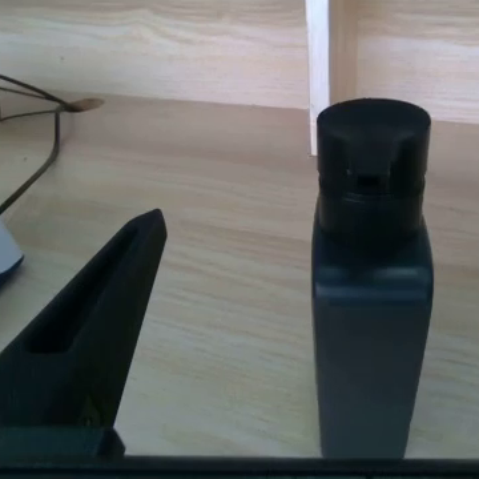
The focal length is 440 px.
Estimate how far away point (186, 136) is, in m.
0.436
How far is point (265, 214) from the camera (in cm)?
31.3
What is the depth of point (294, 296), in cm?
24.6
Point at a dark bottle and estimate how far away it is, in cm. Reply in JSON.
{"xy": [374, 272], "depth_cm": 12.0}
